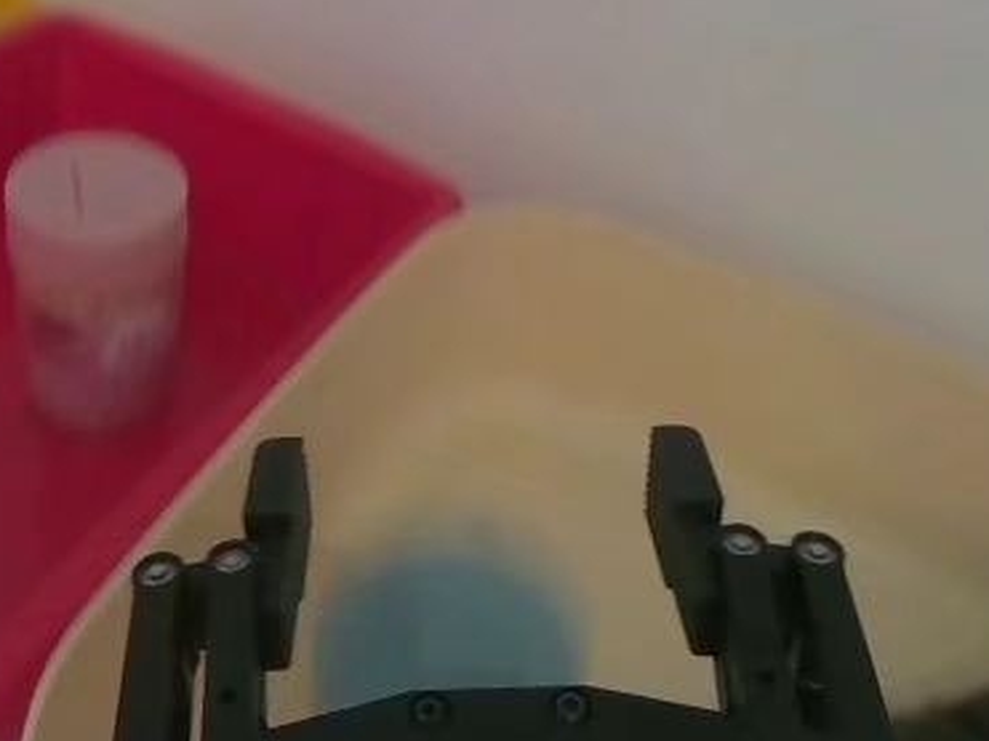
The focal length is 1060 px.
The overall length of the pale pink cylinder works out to 92 millimetres.
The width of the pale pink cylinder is 44 millimetres.
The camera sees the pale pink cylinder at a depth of 292 millimetres.
